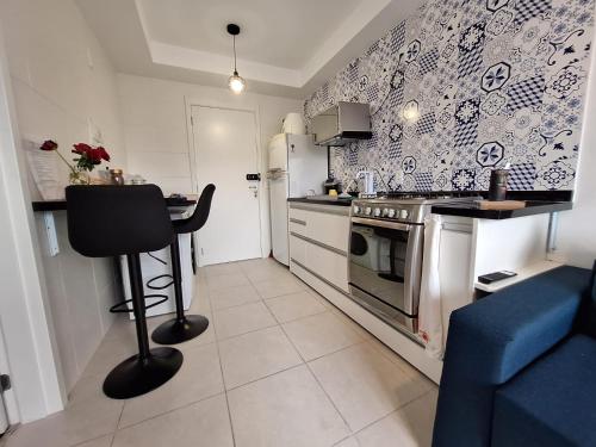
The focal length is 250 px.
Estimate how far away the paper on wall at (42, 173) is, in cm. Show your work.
Opposite edges: (34, 140), (56, 199)
Actual span ≈ 31.9 cm
Apparent span = sqrt((56 - 34)^2 + (199 - 140)^2) = 63 px
Distance from the camera = focal length * actual span / apparent span = 250 * 31.9 / 63 = 126.6 cm
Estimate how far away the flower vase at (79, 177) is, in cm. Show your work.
Opposite edges: (69, 176), (90, 176)
Actual span ≈ 12.6 cm
Apparent span = 90 - 69 = 21 px
Distance from the camera = focal length * actual span / apparent span = 250 * 12.6 / 21 = 150.0 cm
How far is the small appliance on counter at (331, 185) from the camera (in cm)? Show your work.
Opposite edges: (329, 175), (328, 193)
Actual span ≈ 22.3 cm
Apparent span = sqrt((329 - 328)^2 + (193 - 175)^2) = 18 px
Distance from the camera = focal length * actual span / apparent span = 250 * 22.3 / 18 = 309.7 cm
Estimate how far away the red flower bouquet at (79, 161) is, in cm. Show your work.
Opposite edges: (39, 149), (110, 155)
Actual span ≈ 40.0 cm
Apparent span = sqrt((110 - 39)^2 + (155 - 149)^2) = 71 px
Distance from the camera = focal length * actual span / apparent span = 250 * 40.0 / 71 = 140.8 cm
